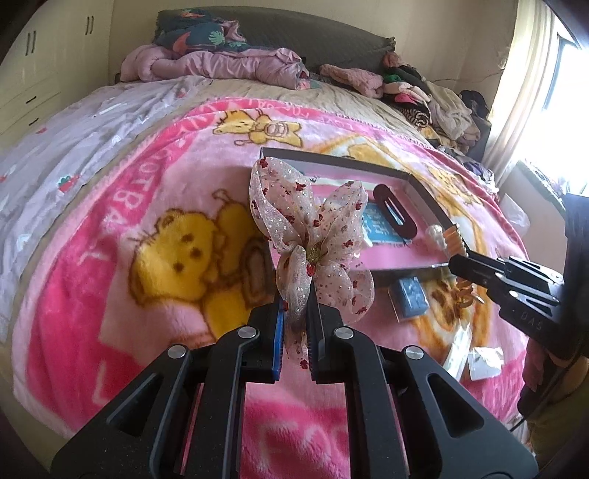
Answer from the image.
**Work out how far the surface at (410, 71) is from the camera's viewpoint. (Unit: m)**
1.394

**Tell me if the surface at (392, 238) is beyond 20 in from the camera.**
no

